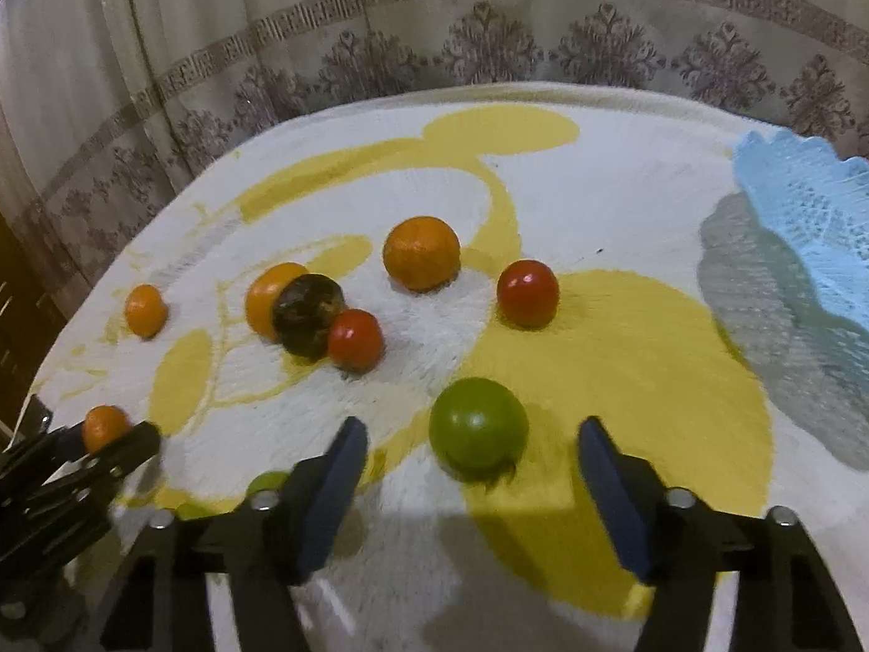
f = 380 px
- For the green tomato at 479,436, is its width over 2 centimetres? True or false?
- true
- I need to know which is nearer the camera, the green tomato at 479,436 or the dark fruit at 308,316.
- The green tomato is in front.
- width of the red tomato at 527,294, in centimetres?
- Roughly 2.8 centimetres.
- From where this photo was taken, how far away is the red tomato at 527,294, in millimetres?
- Depth: 164 millimetres.
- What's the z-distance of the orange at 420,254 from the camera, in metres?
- About 0.184 metres.
